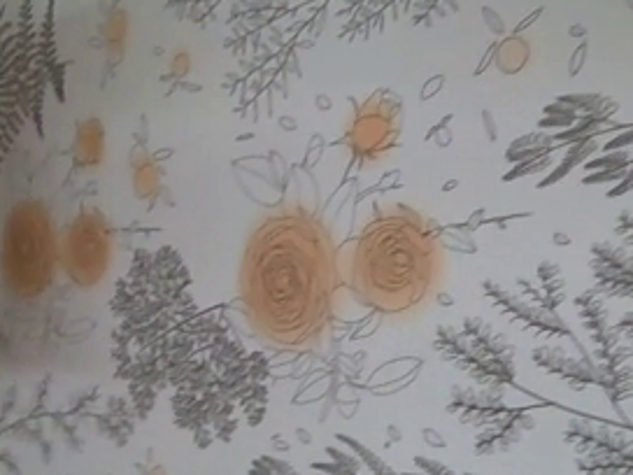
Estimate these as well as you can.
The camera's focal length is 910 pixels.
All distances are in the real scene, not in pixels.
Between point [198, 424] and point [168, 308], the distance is 41 mm.
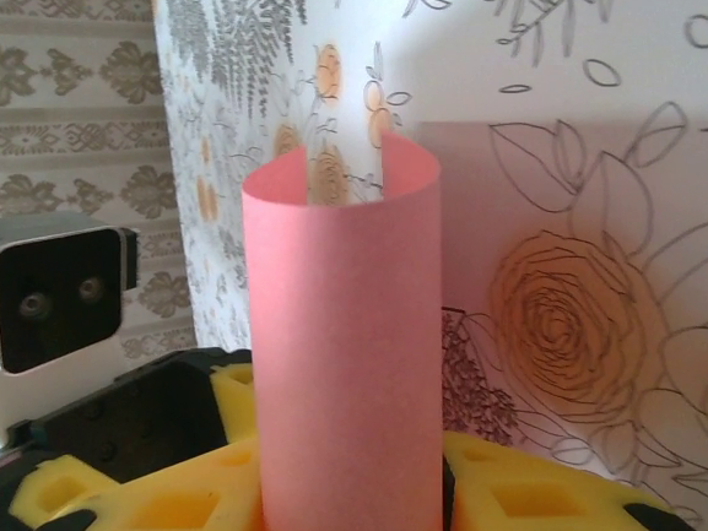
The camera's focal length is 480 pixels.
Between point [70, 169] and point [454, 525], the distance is 617 mm.
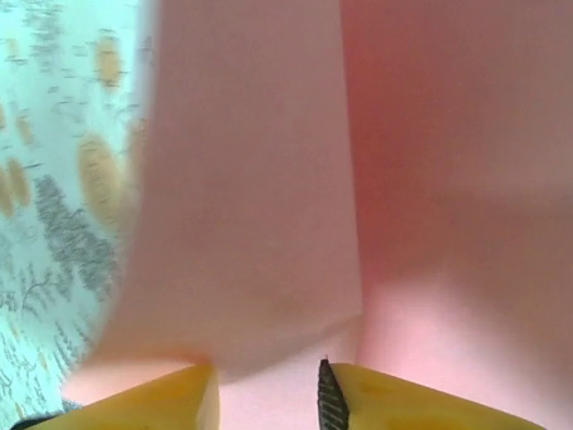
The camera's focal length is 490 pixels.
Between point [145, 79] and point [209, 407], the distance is 111 mm.
